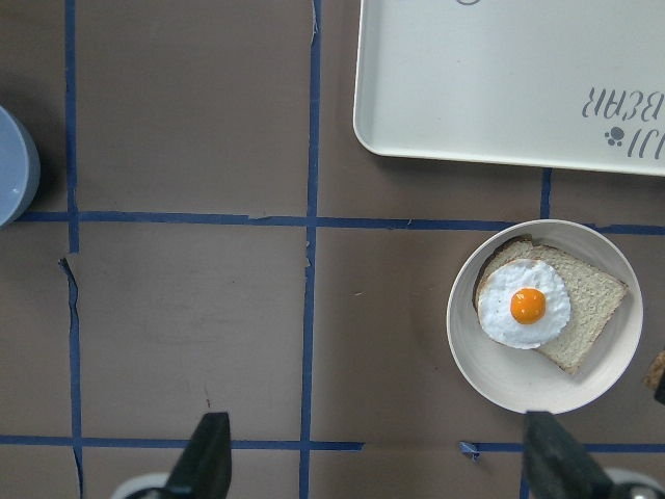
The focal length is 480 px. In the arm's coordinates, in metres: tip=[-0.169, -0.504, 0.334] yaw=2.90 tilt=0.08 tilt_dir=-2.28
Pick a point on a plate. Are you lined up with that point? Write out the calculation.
Plate: at (469, 342)
Going straight down, the gripper lands at: (338, 292)
Gap right in the image ≈ 0.134 m
Gap up in the image ≈ -0.054 m
Image right, in the arm's axes = (cos(yaw), sin(yaw)) = (cos(2.90), sin(2.90)) = (-0.971, 0.239)
Image up, in the arm's axes = (-sin(yaw), cos(yaw)) = (-0.239, -0.971)
Move = gap right × image right + gap up × image up = 0.134 × (-0.971, 0.239) + (-0.054) × (-0.239, -0.971) = (-0.117, 0.084) m
New position = tip + move = (-0.169, -0.504) + (-0.117, 0.084) = (-0.286, -0.420) m
Distance to move = √((-0.117)² + 0.084²) = 0.144 m
Lined up (within 0.02 m)? 0.144 ≥ 0.02, so no
